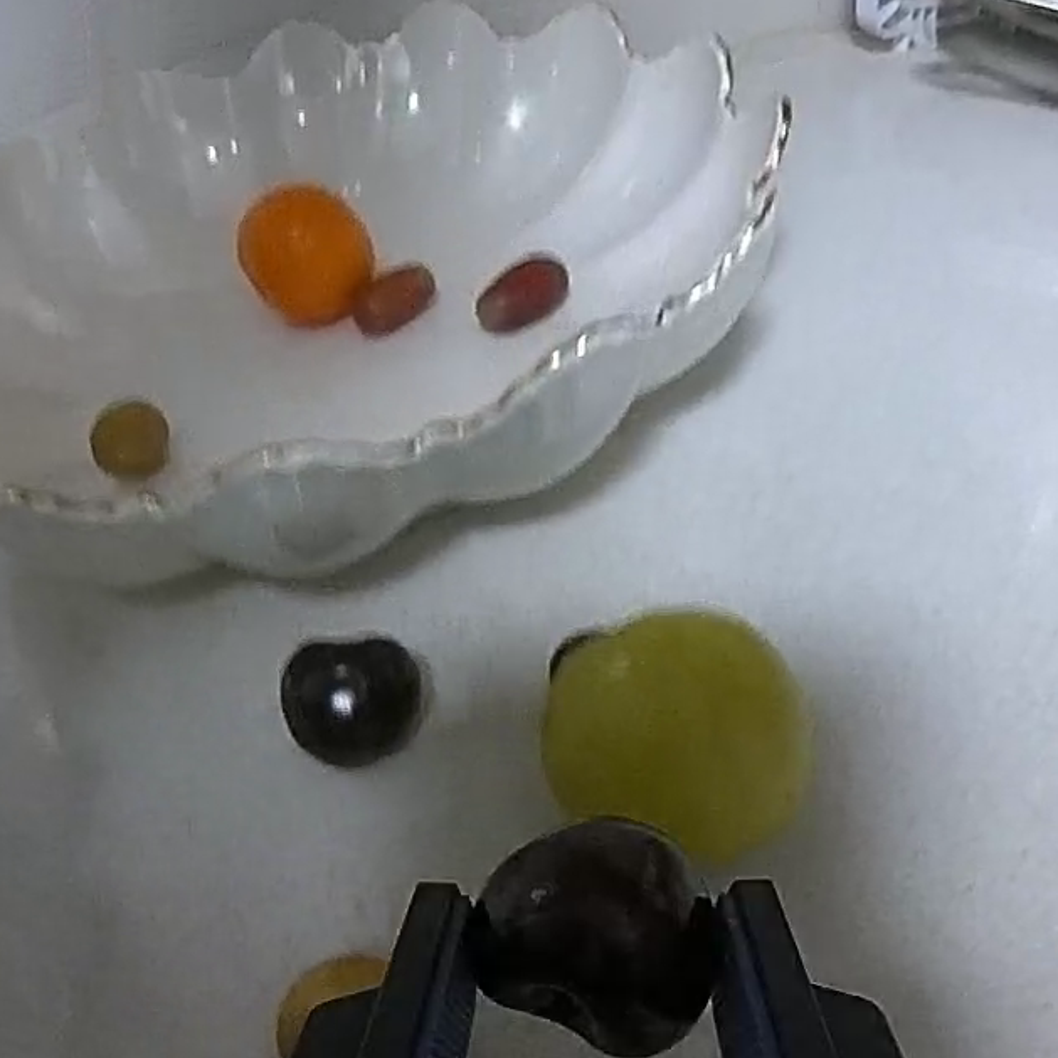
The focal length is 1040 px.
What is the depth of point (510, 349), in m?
0.29
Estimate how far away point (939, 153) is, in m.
0.39
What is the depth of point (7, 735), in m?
0.23
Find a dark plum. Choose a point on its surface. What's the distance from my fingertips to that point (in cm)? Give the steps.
Where the fingertips would meet: at (600, 917), depth ≈ 12.9 cm
Dark plum: at (599, 936), depth ≈ 10.9 cm
Forward = object depth − fingertip depth = 10.9 − 12.9 = -2.0 cm
Right of the fingertips ≈ 0.0 cm
Down from the fingertips ≈ -0.4 cm
Straight-line distance = √(forward² + right² + down²) = √((-2.0)² + 0.0² + (-0.4)²) = 2.0 cm
